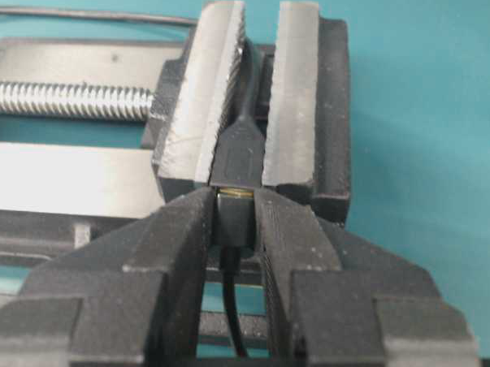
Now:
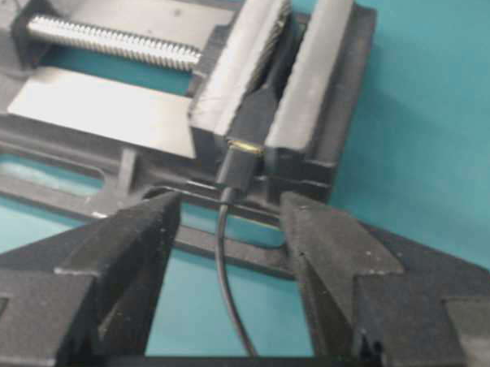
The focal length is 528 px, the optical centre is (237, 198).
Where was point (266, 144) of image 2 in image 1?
[263, 183]
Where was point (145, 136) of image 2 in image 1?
[100, 203]
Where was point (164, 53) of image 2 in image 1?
[109, 101]
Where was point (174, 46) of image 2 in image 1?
[119, 92]
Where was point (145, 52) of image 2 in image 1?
[85, 103]
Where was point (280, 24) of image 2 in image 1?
[239, 51]
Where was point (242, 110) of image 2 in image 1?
[220, 148]
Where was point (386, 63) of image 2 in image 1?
[355, 83]
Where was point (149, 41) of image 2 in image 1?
[87, 90]
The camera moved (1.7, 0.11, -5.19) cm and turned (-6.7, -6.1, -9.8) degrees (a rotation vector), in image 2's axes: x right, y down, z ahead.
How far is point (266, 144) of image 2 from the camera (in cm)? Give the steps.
Match in image 1: (263, 183)
Lens distortion: small
Without the rotation = (263, 183) rotated by (6.7, 6.1, 9.8) degrees = (328, 130)
Parallax in x = 328 - 266 = 62 px
Pixels from centre = 328 - 237 = 91 px
Depth = (focal length * move right - pixels from centre * move ahead) / parallax = (528 * 1.7 - 91 * (-5.19)) / 62 = (897.6 - (-472.29)) / 62 = 1369.89 / 62 = 22.1 cm
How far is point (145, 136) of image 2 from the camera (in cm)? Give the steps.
Match in image 1: (100, 203)
Lens distortion: small
Without the rotation = (100, 203) rotated by (6.7, 6.1, 9.8) degrees = (164, 123)
Parallax in x = 164 - 145 = 19 px
Pixels from centre = 164 - 237 = -73 px
Depth = (focal length * move right - pixels from centre * move ahead) / parallax = (528 * 1.7 - (-73) * (-5.19)) / 19 = (897.6 - 378.87) / 19 = 518.73 / 19 = 27.3 cm
